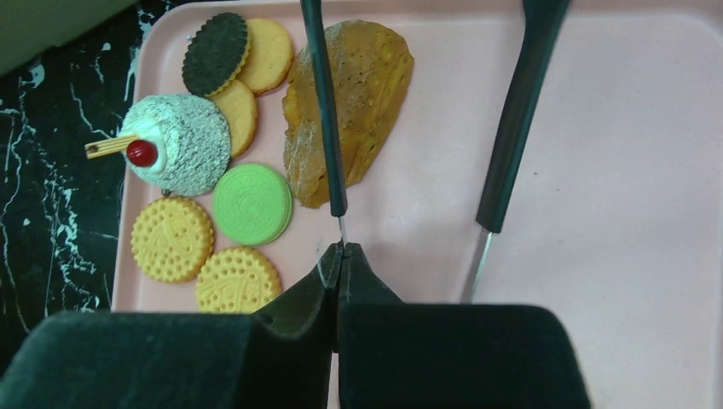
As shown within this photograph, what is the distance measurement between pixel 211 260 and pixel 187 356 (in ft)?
0.562

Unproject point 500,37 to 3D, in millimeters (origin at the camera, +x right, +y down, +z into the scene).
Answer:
(68, -84, 179)

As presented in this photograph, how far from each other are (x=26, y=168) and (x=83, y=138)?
4.8 centimetres

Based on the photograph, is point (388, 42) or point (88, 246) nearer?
point (388, 42)

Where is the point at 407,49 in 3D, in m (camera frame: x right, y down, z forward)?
(0.022, -0.076, 0.177)

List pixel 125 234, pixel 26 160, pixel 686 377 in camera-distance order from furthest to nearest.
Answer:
pixel 26 160, pixel 125 234, pixel 686 377

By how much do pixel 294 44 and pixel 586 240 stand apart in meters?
0.176

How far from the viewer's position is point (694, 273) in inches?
6.27

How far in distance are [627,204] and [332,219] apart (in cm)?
13.9

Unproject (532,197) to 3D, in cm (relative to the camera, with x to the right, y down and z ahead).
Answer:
(8.1, -0.5, 17.5)

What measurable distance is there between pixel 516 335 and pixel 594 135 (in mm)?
166

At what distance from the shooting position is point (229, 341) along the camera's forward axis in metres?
0.038

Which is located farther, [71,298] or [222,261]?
[71,298]

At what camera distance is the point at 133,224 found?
0.215 metres

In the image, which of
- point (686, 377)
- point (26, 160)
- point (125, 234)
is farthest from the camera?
point (26, 160)

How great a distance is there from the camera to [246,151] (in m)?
0.202

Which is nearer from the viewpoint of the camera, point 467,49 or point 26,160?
point 467,49

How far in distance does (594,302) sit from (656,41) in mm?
122

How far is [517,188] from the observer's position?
0.176 m

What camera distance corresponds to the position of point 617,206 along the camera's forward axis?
0.167 metres

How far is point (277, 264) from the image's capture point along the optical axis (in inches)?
7.80

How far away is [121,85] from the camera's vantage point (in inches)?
9.02

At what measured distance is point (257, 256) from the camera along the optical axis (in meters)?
0.193
